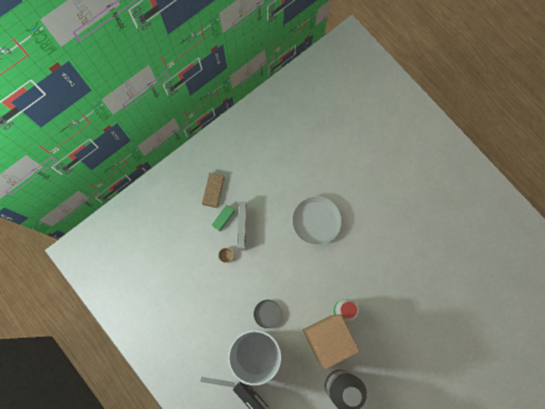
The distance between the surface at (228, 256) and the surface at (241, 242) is 5.7 cm.
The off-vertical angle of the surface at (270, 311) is 90 degrees.
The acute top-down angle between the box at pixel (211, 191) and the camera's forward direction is 12 degrees.
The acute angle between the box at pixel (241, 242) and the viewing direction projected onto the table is 1 degree.
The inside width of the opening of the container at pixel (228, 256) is 2.8 cm.
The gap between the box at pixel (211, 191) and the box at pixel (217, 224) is 1.5 cm.
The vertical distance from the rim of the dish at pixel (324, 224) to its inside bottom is 2.2 cm.
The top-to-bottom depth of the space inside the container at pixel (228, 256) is 1.8 cm.
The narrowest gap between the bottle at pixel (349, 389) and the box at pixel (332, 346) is 2.9 cm.
